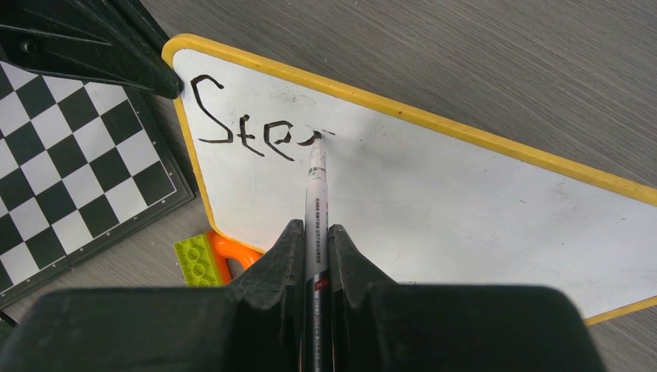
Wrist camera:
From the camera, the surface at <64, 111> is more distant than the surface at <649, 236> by 19.1 centimeters.
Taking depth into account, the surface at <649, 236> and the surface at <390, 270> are 15.4 centimeters apart.
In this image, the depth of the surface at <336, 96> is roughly 15.3 centimeters.
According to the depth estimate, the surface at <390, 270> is 26.5 centimeters from the camera.
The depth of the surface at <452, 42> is 31.9 centimeters.
